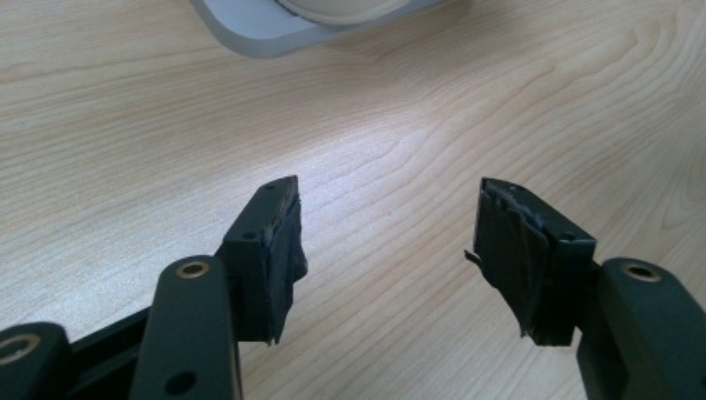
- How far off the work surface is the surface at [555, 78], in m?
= 0.000
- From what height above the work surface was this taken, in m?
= 0.144
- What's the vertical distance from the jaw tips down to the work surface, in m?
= 0.047
